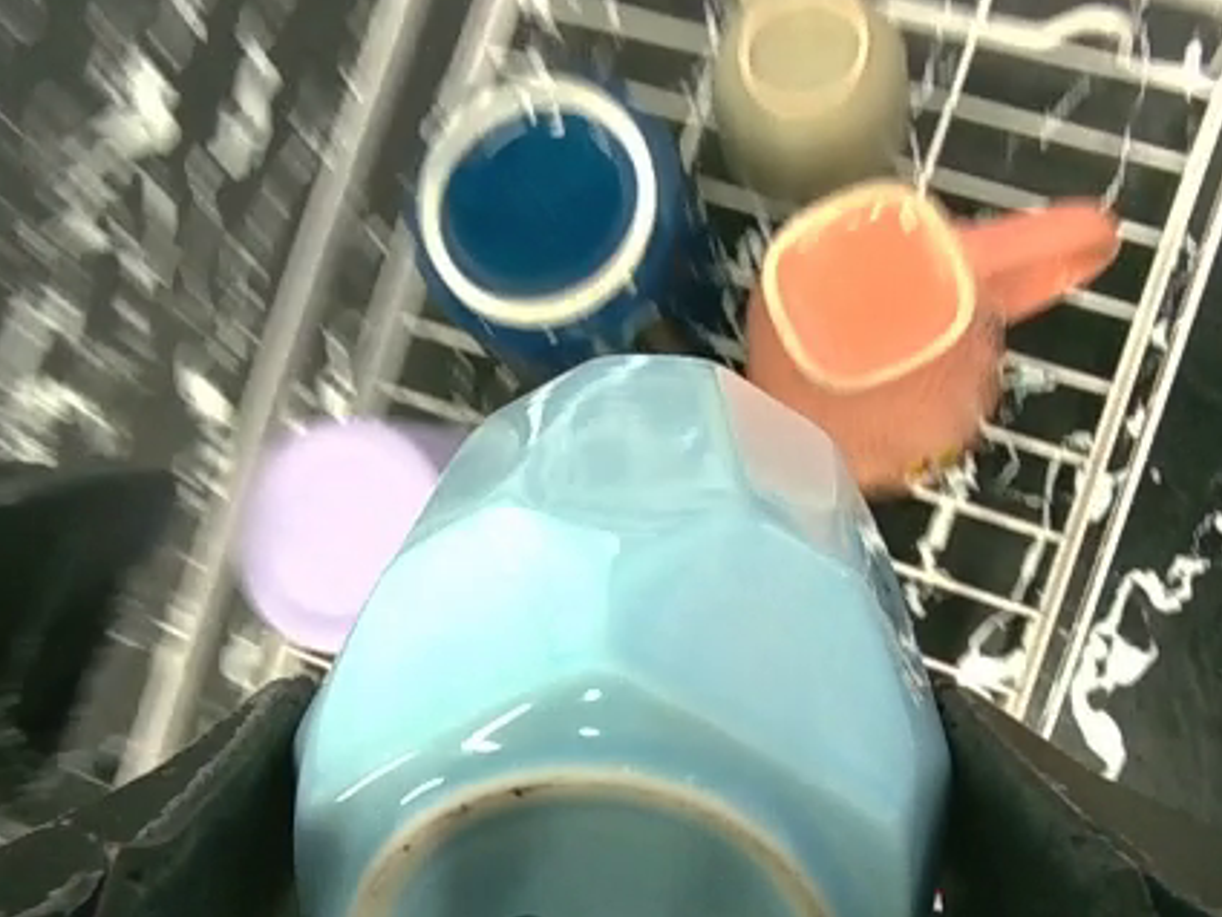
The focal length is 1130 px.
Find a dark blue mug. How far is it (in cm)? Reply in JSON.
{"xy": [560, 220], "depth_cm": 32.6}
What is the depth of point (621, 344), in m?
0.33
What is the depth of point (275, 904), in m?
0.11
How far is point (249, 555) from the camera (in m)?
0.29
